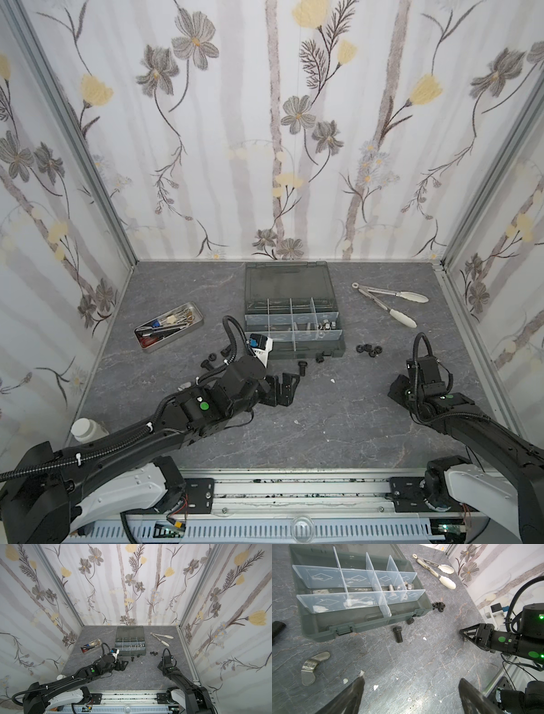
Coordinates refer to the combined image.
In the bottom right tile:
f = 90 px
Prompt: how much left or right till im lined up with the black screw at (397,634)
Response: left: 3.2 centimeters

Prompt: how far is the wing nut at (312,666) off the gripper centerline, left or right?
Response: left: 16.9 centimeters

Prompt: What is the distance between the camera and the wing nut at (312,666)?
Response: 16.3 centimeters

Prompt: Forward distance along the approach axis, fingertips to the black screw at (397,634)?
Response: 16.0 centimeters

